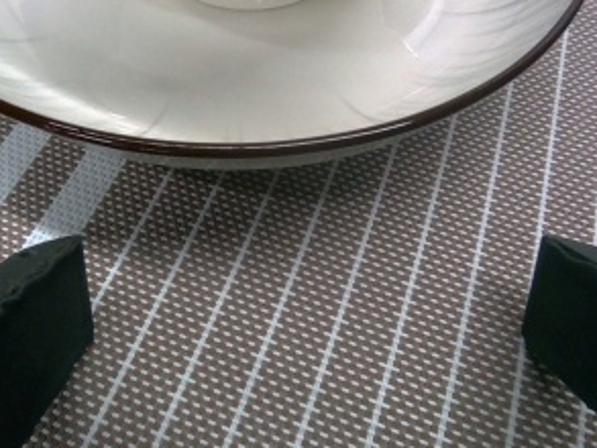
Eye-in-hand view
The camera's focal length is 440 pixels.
In the real scene, the surface at (x=247, y=123) and the surface at (x=267, y=96) are separated by 0.5 inches, point to point.
In the real scene, the brown-rimmed plate located at (x=233, y=94) and the surface at (x=445, y=247) are separated by 2.5 inches, point to point.
In the real scene, the surface at (x=310, y=43) and the surface at (x=261, y=442) are separated by 3.9 inches, point to point.
In the real scene, the surface at (x=398, y=17) and the surface at (x=170, y=249) are separated by 3.6 inches, point to point.
From the lens, the surface at (x=170, y=249) is about 4.0 inches away.
The z-distance from the camera to the brown-rimmed plate located at (x=233, y=94) is 4.4 inches.
The range from the camera to the surface at (x=247, y=123) is 4.2 inches.
